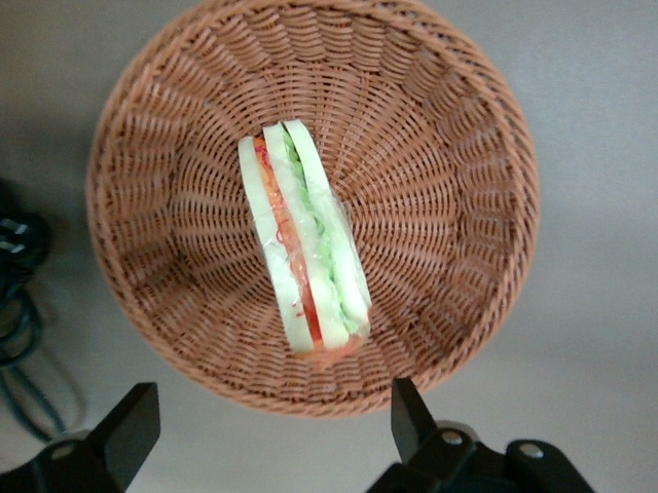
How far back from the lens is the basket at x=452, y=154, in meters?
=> That's 0.283 meters.
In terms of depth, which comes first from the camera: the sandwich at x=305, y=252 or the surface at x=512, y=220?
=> The sandwich at x=305, y=252, by the look of it.
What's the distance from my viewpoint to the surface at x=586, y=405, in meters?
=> It's 0.362 meters away.
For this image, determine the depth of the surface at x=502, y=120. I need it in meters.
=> Roughly 0.233 meters.
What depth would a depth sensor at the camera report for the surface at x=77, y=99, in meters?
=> The depth is 0.291 meters.
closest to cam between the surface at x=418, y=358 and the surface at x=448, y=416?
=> The surface at x=418, y=358 is closer.
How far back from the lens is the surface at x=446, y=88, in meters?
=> 0.245 meters.
